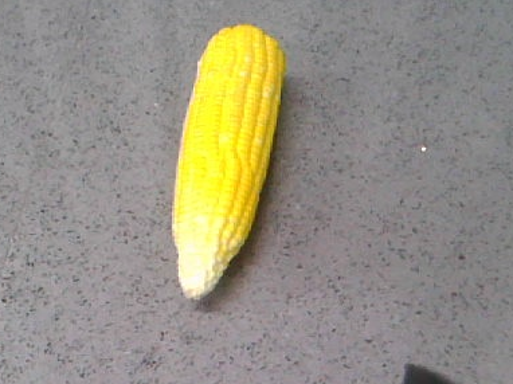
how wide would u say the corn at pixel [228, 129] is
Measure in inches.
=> I'd say 1.8 in.
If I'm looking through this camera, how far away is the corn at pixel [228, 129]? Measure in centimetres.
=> I'd say 34.3 cm.
